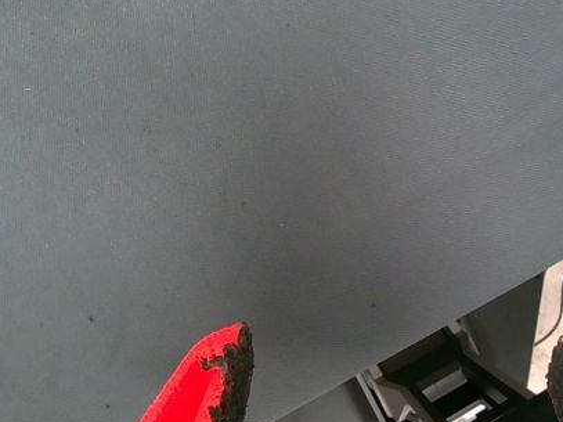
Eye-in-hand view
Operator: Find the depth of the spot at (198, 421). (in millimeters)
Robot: 76 mm
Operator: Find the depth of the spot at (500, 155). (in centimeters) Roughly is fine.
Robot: 22 cm
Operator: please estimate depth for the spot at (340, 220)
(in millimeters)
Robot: 216 mm
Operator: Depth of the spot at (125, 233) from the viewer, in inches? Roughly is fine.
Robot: 8 in
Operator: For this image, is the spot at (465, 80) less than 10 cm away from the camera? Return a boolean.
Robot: false
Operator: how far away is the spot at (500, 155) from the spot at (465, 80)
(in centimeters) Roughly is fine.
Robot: 4 cm
